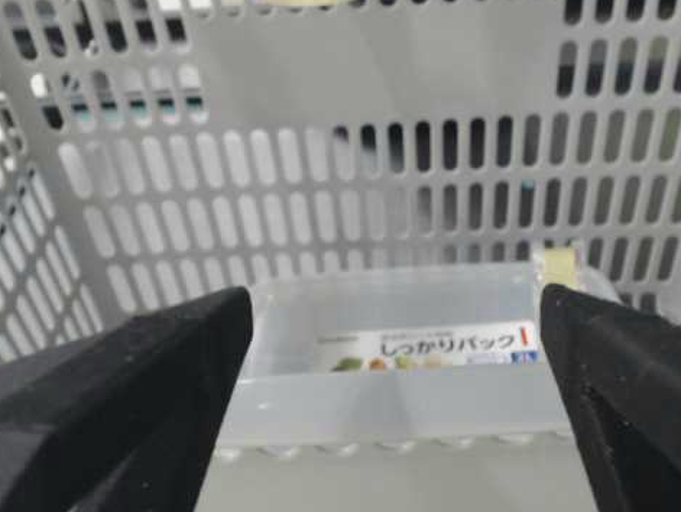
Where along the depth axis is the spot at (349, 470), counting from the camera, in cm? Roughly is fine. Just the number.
26
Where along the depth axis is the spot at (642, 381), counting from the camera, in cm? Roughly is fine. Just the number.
11
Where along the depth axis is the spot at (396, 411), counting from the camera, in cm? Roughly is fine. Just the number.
24
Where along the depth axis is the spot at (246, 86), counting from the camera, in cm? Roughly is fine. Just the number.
45
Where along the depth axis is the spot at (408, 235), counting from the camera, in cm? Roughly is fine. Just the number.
51
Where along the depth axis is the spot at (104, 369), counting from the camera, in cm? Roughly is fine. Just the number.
11
